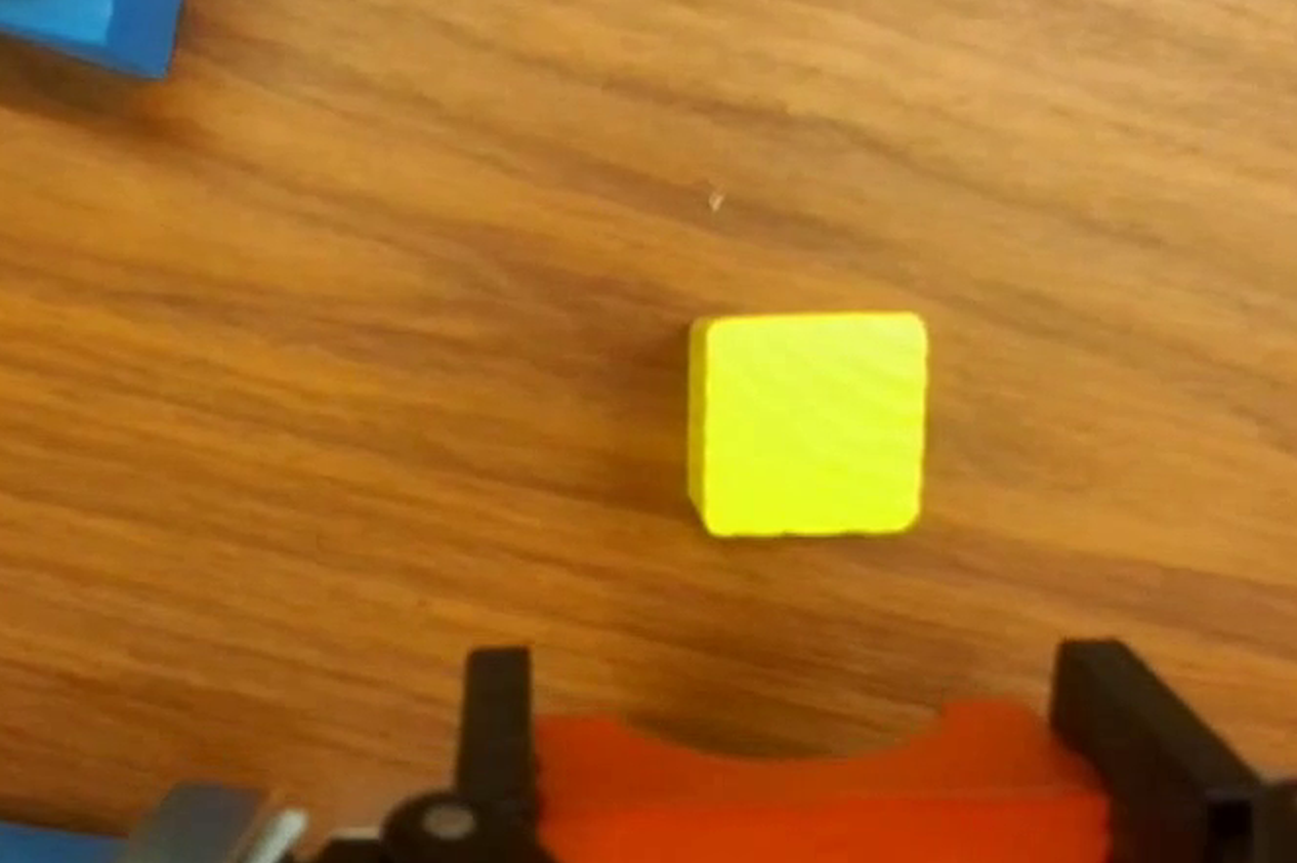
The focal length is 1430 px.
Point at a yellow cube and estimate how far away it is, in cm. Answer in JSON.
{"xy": [811, 426], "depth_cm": 19.3}
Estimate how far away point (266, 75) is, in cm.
21.4
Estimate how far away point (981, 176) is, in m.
0.214
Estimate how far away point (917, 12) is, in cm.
21.0
